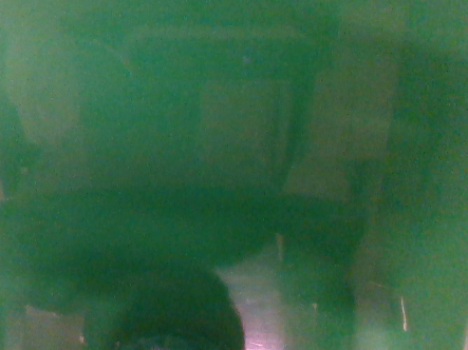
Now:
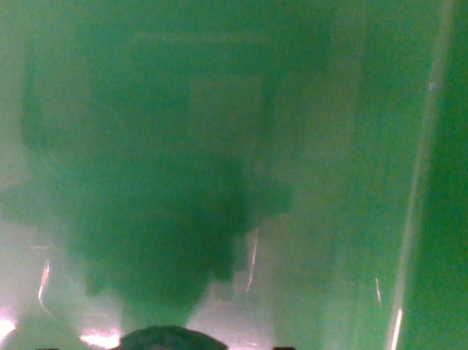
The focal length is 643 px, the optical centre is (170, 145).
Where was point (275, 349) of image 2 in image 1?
on the gripper
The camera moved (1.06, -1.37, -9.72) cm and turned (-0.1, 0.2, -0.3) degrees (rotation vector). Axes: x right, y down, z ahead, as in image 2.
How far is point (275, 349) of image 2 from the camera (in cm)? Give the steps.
In image 1: it moves with the camera, so can't triangulate
Depth by eye ≈ 14.5 cm
